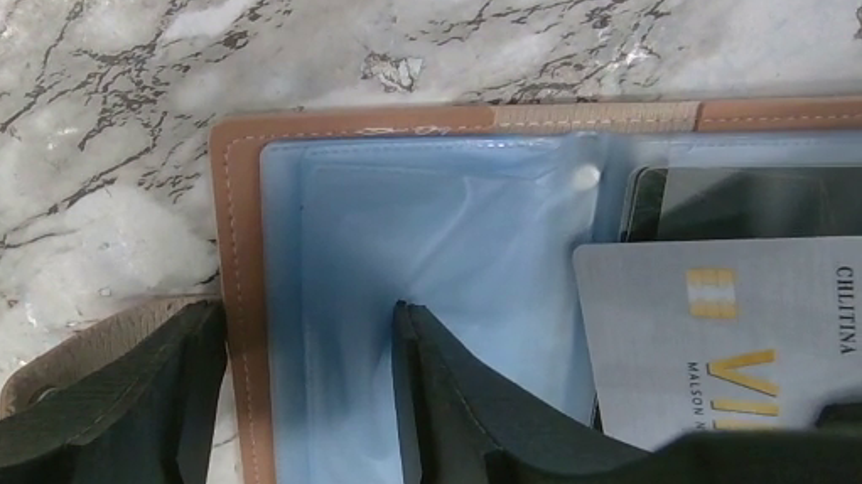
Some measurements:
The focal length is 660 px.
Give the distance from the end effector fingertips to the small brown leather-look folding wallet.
That's about 4.3 cm.
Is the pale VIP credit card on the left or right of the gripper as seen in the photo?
I'd say right.
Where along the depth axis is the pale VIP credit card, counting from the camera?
12.9 cm, roughly.
